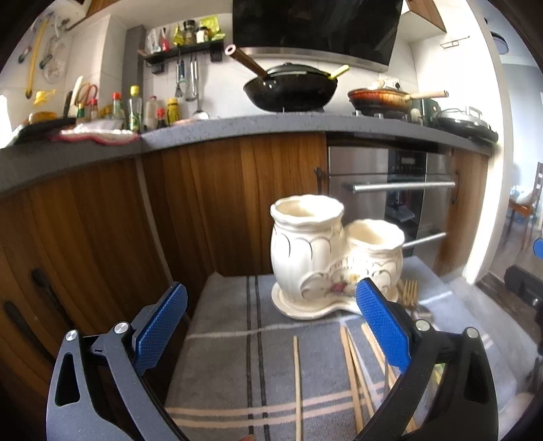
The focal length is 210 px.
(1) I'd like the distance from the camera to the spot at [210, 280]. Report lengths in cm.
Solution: 36.9 cm
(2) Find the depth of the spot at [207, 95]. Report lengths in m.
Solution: 0.849 m
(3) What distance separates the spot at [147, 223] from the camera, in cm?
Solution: 46.0 cm
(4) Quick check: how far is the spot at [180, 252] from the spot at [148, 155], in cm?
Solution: 27.3 cm
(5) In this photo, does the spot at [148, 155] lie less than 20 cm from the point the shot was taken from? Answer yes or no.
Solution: no
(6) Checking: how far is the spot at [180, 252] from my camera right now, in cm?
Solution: 53.3 cm
